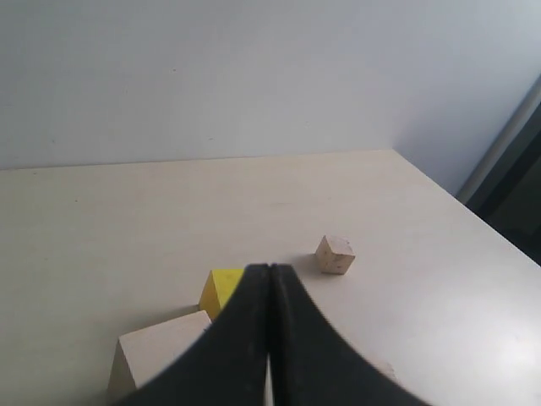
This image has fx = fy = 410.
(1) Scanning the image from right to left, is the small pale cube at (335, 255) passed before the bright yellow cube at (221, 289)?
Solution: Yes
(2) In the camera image, the small pale cube at (335, 255) is absent from which side of the large pale wooden cube at (156, 350): right or left?
Solution: Left
(3) Reading the image line by line, starting at the top like a page of text, which of the small pale cube at (335, 255) or the large pale wooden cube at (156, 350) comes earlier?
Solution: The small pale cube
(4) Would the test x > width / 2 evaluate to true for the large pale wooden cube at (156, 350)?
Solution: No
(5) Scanning this photo from bottom to top, which of the large pale wooden cube at (156, 350) or the small pale cube at (335, 255) do you reach last?
Solution: The small pale cube
